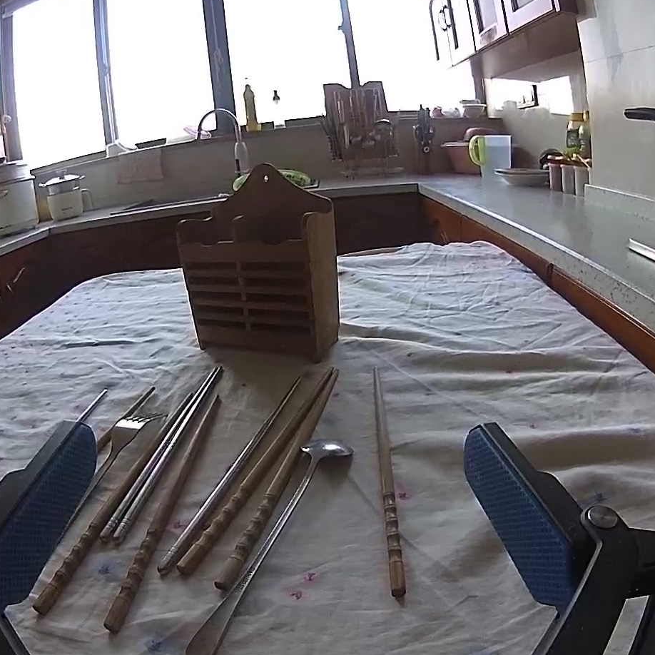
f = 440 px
Question: Would a 0.09 m slot accommodate the wooden utensil holder at [259, 265] widthwise? Answer yes or no.
Answer: no

Question: what is distance of the wooden chopstick at [128, 591] to the camera
Answer: 0.167 m

Question: Where along the depth axis is the spoon at [203, 645], counting from the camera?
Answer: 0.141 m

Question: Please tell me the depth of the flower-print cloth at [469, 339] as seen from the camera.
Answer: 0.385 m

